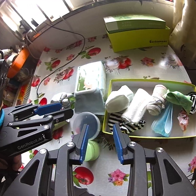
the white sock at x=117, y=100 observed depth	20.9 centimeters
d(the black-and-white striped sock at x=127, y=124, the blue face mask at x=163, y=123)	9.1 centimeters
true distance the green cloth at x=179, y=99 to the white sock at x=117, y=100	15.6 centimeters
